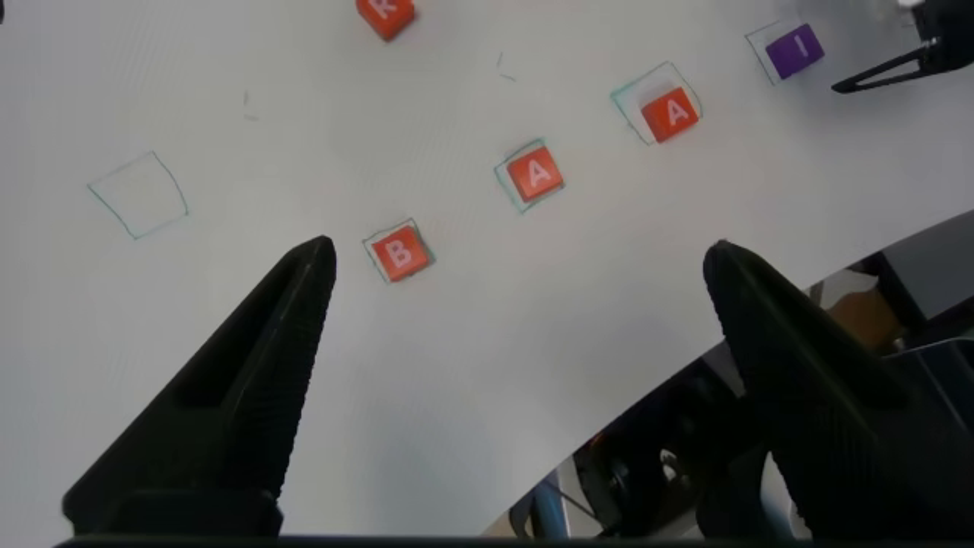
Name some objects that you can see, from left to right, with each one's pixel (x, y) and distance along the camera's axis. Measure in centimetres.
1. red letter block: [401, 253]; 34.1 cm
2. red letter block: [536, 174]; 35.2 cm
3. red letter block: [670, 114]; 36.4 cm
4. purple letter block: [796, 50]; 37.5 cm

